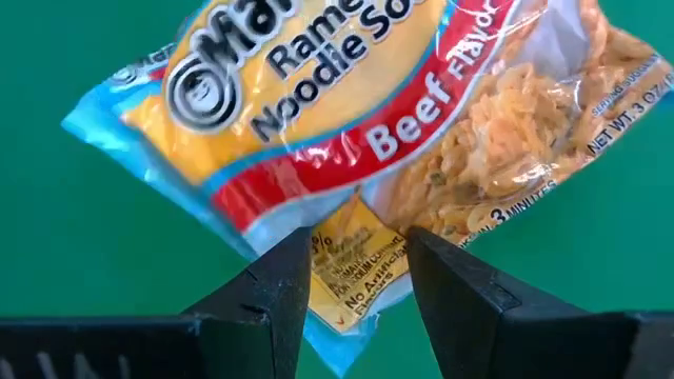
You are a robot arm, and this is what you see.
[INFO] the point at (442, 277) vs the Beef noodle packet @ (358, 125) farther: the Beef noodle packet @ (358, 125)
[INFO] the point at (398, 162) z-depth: 107 mm
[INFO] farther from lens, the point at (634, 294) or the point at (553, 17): the point at (634, 294)
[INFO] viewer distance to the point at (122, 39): 142 mm
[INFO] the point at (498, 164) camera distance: 108 mm
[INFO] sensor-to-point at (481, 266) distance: 77 mm
